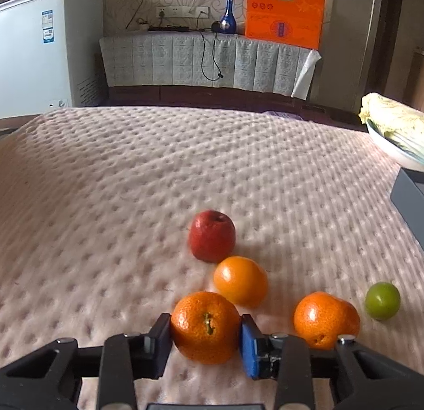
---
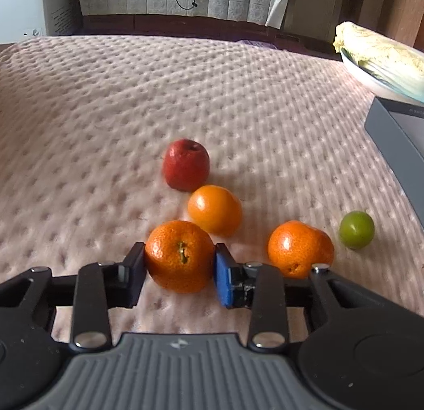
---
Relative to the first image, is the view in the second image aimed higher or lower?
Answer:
lower
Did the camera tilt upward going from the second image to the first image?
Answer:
yes
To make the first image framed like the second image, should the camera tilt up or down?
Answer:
down
